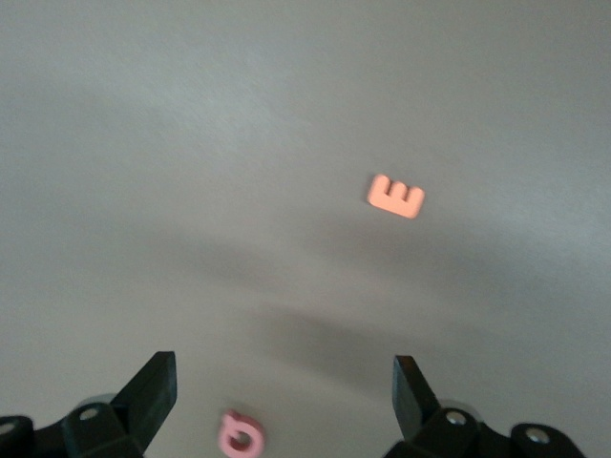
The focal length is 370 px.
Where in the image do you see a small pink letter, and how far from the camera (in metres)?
(240, 434), 0.282 metres

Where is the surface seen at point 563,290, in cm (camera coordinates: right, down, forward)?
(17.3, 3.9, 24.8)

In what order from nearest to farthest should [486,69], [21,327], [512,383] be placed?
[486,69]
[512,383]
[21,327]

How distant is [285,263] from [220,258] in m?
0.05

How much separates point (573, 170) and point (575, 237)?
1.73 inches

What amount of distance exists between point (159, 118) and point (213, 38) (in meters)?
0.06

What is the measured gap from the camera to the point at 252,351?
27.1cm

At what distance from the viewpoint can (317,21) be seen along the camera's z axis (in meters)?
0.23

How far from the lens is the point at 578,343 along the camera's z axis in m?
0.25

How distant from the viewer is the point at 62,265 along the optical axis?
27.1 centimetres

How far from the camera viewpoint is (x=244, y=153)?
24.9 centimetres

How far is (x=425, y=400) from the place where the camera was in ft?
0.38

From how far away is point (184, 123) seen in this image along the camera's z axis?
249 millimetres

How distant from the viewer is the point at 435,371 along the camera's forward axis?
263 mm

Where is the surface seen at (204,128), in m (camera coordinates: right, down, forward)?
(-0.070, -0.070, 0.248)

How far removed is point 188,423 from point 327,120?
24.8 cm

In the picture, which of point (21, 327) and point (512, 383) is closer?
point (512, 383)

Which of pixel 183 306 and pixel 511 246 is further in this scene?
pixel 183 306
